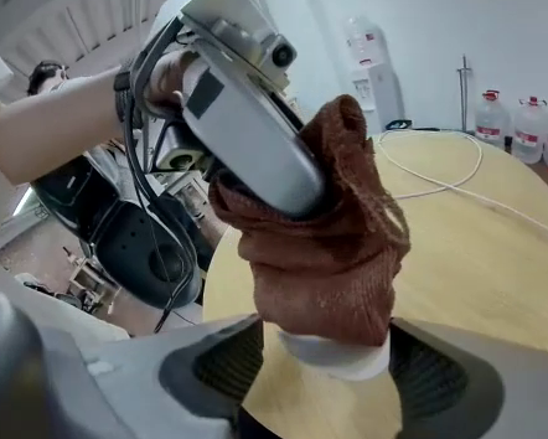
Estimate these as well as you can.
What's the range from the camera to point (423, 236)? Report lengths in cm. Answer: roughly 16.3cm
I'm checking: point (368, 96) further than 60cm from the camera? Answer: yes
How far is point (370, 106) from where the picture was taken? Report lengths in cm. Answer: roughly 139.5cm
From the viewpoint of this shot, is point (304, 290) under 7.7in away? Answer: yes
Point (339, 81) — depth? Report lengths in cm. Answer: roughly 154.2cm
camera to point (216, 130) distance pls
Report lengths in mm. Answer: roughly 89mm
